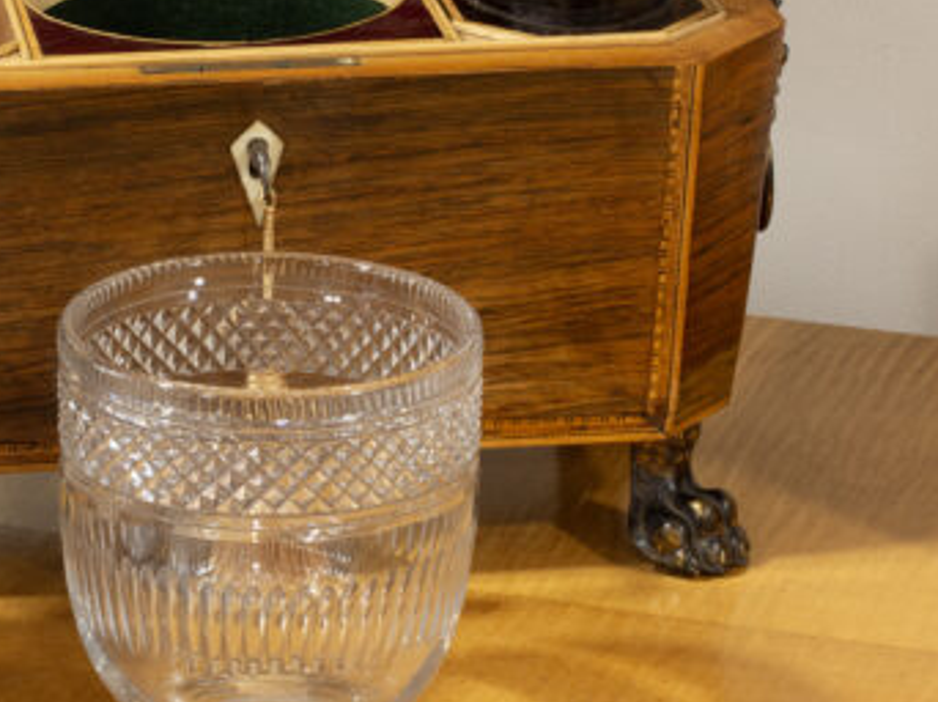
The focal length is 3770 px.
For the brass lion paw foot, the width is 2.5 cm.
The camera sees the brass lion paw foot at a depth of 94.0 cm.
